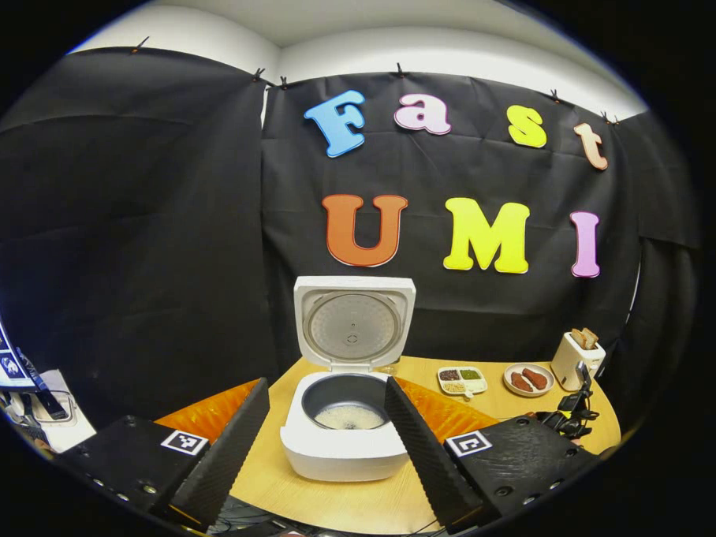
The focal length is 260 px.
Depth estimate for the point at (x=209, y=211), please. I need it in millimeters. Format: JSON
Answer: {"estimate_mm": 712}
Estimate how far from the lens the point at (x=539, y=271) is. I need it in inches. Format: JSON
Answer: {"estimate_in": 30.4}
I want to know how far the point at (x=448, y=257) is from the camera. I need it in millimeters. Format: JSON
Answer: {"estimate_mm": 850}
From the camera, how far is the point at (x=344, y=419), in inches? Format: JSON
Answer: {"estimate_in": 17.6}
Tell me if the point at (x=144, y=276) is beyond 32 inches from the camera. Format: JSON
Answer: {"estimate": false}
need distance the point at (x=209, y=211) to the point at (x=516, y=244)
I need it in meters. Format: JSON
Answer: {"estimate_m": 1.081}
